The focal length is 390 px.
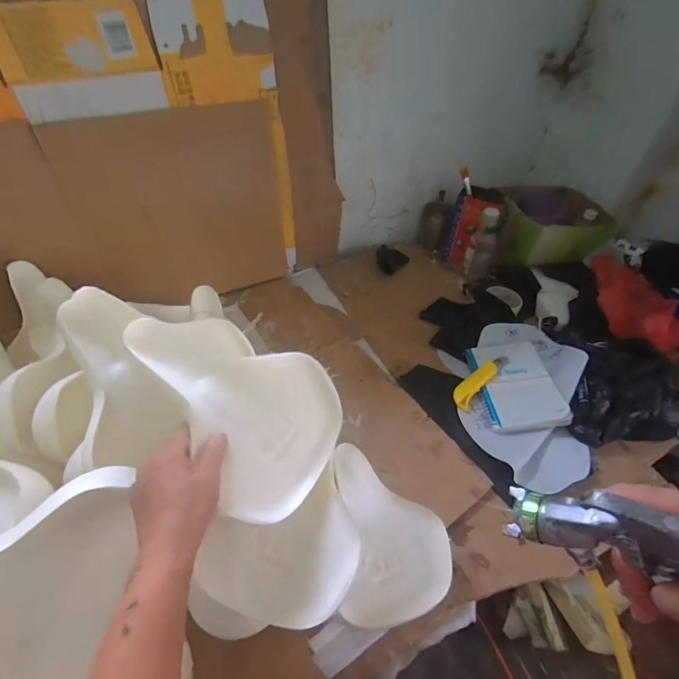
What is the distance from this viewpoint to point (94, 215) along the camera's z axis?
0.747m

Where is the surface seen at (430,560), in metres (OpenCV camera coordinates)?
(0.126, 0.304, 0.541)

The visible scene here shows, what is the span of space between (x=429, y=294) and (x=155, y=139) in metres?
0.685

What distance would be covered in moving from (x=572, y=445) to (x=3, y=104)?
110.6 centimetres

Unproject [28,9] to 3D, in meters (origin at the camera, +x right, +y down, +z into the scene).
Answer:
(-0.453, -0.482, 0.573)

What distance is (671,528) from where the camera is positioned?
198mm

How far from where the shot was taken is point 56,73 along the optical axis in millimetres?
626

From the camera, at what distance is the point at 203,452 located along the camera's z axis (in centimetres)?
37.9

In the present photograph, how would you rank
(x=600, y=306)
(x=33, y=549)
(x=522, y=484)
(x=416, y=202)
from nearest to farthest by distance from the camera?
(x=33, y=549) < (x=522, y=484) < (x=600, y=306) < (x=416, y=202)

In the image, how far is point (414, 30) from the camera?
1.173 metres

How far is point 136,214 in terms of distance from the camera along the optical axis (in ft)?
2.557

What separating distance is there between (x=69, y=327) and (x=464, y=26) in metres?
1.318

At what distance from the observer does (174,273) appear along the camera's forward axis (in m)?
0.871

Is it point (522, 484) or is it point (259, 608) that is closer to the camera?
point (259, 608)

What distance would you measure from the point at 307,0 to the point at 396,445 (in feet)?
2.638

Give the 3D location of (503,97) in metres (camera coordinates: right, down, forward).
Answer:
(0.500, -0.738, 1.200)

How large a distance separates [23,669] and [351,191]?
102.2 centimetres

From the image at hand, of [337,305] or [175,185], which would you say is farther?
[337,305]

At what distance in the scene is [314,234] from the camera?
1.016 metres

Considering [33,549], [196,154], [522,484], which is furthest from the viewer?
[196,154]

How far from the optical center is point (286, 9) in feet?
2.241

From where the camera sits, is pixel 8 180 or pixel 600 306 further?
pixel 600 306

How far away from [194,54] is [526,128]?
3.279ft
